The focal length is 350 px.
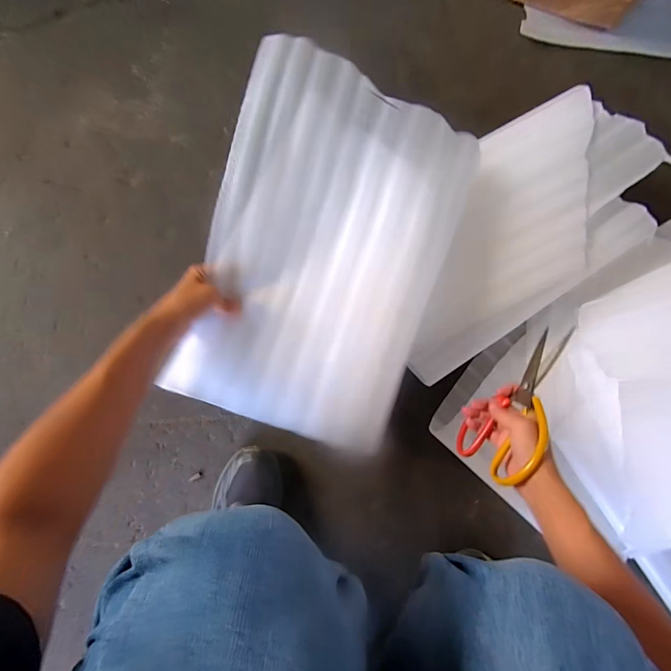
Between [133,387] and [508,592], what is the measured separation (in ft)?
1.086

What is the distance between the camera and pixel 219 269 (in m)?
0.399

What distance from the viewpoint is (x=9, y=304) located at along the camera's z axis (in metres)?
0.545

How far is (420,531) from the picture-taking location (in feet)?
1.722

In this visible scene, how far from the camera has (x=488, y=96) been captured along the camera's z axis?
61.1cm

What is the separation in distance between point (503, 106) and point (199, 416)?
2.400ft

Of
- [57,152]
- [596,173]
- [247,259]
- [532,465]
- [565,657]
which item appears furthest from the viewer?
[57,152]

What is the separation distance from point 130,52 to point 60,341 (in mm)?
488

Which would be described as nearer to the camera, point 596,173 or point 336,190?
point 336,190

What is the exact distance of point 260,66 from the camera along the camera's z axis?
371 mm

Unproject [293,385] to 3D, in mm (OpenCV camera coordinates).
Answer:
(-49, 59, 410)

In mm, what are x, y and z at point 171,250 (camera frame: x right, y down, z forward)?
(-268, -139, 570)

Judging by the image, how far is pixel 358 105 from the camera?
1.299ft

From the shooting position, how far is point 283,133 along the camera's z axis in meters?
0.384

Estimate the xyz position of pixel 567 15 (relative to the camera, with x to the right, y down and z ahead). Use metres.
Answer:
(0.385, -0.531, 0.578)

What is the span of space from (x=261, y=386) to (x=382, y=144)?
31.4 centimetres

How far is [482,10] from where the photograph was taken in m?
0.592

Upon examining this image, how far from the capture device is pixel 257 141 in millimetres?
380

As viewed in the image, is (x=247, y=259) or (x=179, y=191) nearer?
(x=247, y=259)

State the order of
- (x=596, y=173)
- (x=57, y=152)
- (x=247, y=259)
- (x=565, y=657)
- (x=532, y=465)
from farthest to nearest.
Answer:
(x=57, y=152) → (x=596, y=173) → (x=247, y=259) → (x=532, y=465) → (x=565, y=657)

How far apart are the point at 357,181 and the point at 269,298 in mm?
172

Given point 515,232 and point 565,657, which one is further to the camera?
point 515,232

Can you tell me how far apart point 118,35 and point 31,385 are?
1.924ft
